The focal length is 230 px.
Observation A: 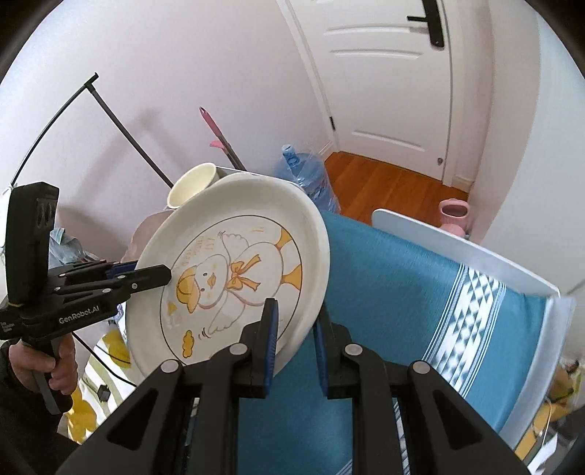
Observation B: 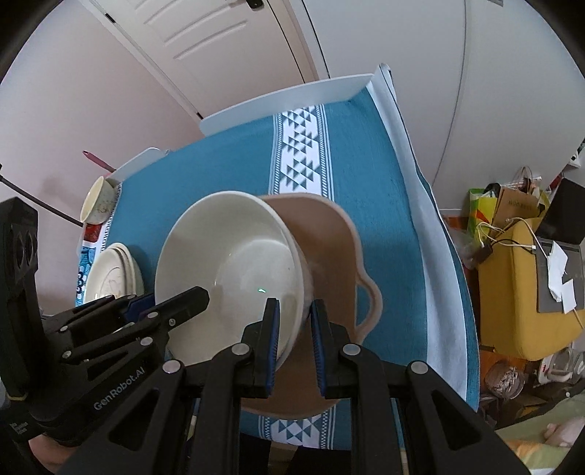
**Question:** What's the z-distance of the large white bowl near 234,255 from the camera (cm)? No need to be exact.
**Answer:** ~16 cm

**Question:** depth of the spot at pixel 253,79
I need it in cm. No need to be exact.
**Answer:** ~101 cm

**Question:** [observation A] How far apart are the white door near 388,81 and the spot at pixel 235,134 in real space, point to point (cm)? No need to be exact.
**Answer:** ~79 cm

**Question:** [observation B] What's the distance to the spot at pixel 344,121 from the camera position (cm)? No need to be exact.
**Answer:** ~23 cm

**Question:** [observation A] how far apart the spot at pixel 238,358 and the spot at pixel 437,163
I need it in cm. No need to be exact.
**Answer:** ~141 cm

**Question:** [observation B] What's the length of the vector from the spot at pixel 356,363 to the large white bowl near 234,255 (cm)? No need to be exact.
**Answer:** ~12 cm

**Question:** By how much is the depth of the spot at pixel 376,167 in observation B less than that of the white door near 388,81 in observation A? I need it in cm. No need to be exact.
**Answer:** 59 cm

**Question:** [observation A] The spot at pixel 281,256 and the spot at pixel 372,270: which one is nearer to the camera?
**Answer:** the spot at pixel 281,256

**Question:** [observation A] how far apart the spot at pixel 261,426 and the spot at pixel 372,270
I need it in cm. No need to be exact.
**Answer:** ~23 cm

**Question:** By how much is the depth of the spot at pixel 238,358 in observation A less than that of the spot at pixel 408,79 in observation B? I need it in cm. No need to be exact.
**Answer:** 24 cm

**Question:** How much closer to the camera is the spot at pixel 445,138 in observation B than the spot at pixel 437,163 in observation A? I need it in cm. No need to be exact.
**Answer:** 61 cm

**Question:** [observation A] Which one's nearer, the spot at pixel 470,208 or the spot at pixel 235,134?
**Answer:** the spot at pixel 470,208

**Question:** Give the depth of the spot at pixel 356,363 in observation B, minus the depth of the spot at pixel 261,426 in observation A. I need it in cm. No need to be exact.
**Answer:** -13 cm

